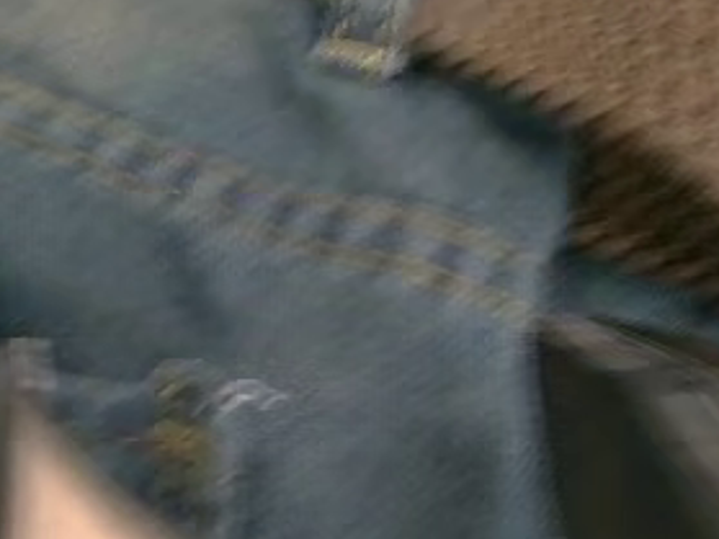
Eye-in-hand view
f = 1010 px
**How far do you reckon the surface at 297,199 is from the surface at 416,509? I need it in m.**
Looks like 0.043 meters.

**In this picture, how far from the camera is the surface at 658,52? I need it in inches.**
Approximately 5.2 inches.

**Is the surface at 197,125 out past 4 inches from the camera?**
Yes.

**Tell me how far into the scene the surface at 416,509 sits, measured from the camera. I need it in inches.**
Roughly 4.7 inches.

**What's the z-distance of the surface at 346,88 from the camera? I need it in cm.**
14.5 centimeters.

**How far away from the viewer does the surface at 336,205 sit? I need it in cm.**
Maybe 13.5 centimeters.

